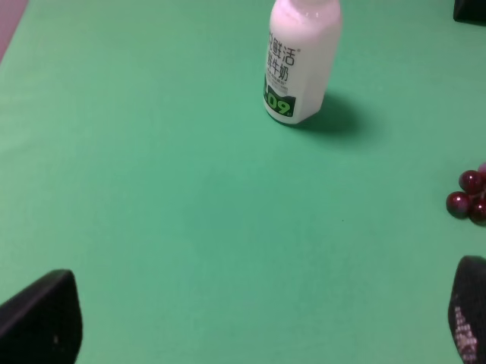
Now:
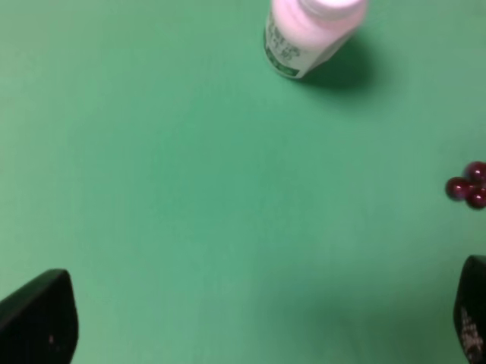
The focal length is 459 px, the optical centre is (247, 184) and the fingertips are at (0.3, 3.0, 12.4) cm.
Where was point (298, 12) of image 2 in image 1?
[291, 10]
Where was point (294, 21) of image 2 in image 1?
[288, 18]
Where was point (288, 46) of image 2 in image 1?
[285, 52]
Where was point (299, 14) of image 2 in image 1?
[291, 11]
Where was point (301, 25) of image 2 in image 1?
[293, 19]
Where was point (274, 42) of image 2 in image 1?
[273, 66]
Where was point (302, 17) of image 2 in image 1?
[294, 12]
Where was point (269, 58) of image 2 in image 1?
[270, 101]
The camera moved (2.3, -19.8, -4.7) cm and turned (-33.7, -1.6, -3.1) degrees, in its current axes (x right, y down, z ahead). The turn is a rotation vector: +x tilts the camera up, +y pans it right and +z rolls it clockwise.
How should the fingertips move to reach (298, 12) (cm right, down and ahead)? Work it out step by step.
Match in image 1: (291, 10)
Lens distortion: small
Corrected for the turn = (291, 10) rotated by (33.7, 1.6, 3.1) degrees = (361, -455)
Parallax in y = -455 − 12 = -467 px
Pixels from centre = -455 − 184 = -639 px
Depth = (focal length × move down − pixels from centre × move ahead) / parallax = (459 × (-19.8) − (-639) × (-4.7)) / (-467) = (-9088.2 − 3003.3) / (-467) = -12091.5 / (-467) = 25.9 cm
Right of the camera = (x − centre x) × depth / focal length = (298 − 247) × 25.9 / 459 = 2.9 cm
Down from the camera = (y − centre y) × depth / focal length = (12 − 184) × 25.9 / 459 = -9.7 cm
From the fingertips = (right, down, depth) − fingertips = (2.9, -9.7, 25.9) − (0.3, 3.0, 12.4) = (2.6, -12.7, 13.5) cm
Between the fingers? no
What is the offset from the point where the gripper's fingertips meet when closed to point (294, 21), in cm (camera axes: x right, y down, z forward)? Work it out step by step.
Match in image 1: (288, 18)
Lens distortion: small
Corrected for the turn = (288, 18) rotated by (33.7, 1.6, 3.1) degrees = (354, -435)
Parallax in y = -435 − 21 = -456 px
Pixels from centre = -435 − 184 = -619 px
Depth = (focal length × move down − pixels from centre × move ahead) / parallax = (459 × (-19.8) − (-619) × (-4.7)) / (-456) = (-9088.2 − 2909.3) / (-456) = -11997.5 / (-456) = 26.3 cm
Right of the camera = (x − centre x) × depth / focal length = (294 − 247) × 26.3 / 459 = 2.7 cm
Down from the camera = (y − centre y) × depth / focal length = (21 − 184) × 26.3 / 459 = -9.3 cm
From the fingertips = (right, down, depth) − fingertips = (2.7, -9.3, 26.3) − (0.3, 3.0, 12.4) = (2.4, -12.3, 13.9) cm
Between the fingers? no
